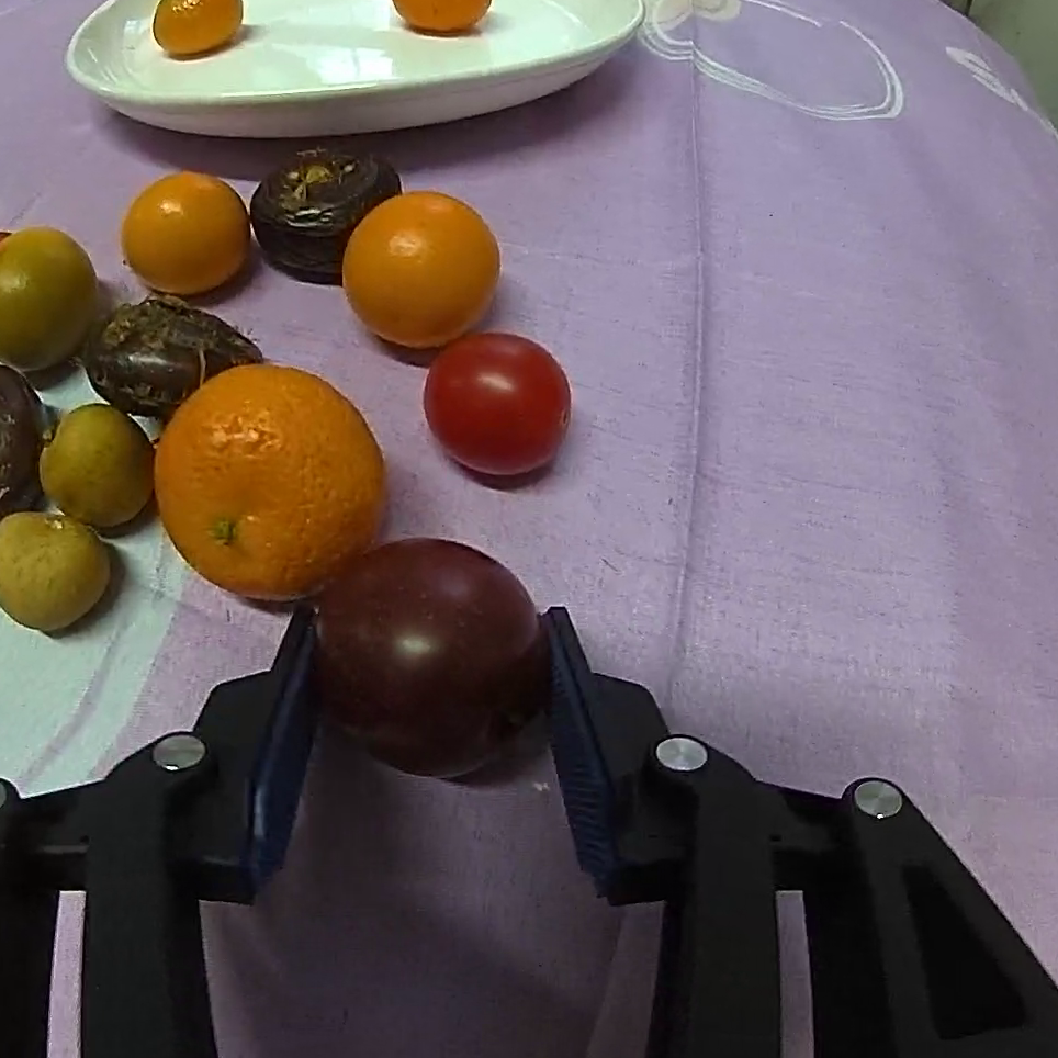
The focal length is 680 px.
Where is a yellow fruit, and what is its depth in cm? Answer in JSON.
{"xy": [97, 466], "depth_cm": 12.6}
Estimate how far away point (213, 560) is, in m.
0.114
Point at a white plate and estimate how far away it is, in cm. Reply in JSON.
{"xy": [322, 56], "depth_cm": 25.1}
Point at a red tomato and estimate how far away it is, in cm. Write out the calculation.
Position in the image: (493, 393)
Edge pixels: (425, 386), (568, 422)
Size in the image = √((568 − 425)² + (422 − 386)²) = 147 px
Real size ≈ 3.0 cm
Distance from the camera = focal length × real size / size in the image = 680 × 3.0 / 147 = 13.9 cm
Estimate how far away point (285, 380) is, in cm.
11.6
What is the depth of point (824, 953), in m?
0.053
